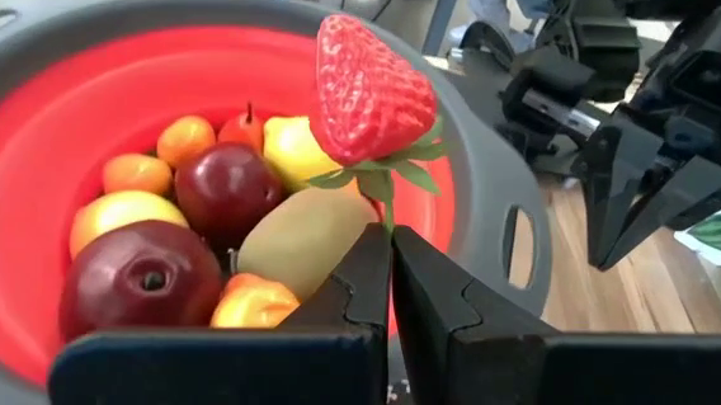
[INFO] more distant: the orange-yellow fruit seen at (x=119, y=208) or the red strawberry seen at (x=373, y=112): orange-yellow fruit
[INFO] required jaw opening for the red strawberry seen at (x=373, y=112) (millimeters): 31
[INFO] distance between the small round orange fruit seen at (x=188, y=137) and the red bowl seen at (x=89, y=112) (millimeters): 42
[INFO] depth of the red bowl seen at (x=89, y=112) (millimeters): 177
